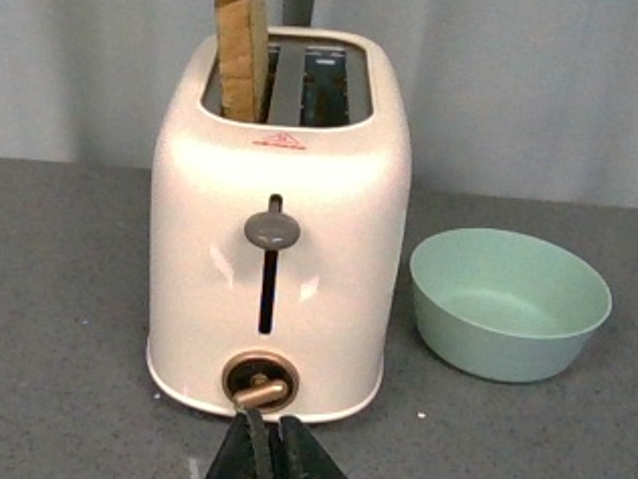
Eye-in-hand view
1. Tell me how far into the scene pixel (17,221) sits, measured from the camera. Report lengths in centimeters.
61.5 centimeters.
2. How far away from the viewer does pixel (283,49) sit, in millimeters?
512 millimeters.
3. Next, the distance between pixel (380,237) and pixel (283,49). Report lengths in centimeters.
18.4 centimeters.
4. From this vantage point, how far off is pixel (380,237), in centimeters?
38.0 centimeters.
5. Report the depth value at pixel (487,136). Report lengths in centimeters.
71.3 centimeters.
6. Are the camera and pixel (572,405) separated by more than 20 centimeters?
Yes.
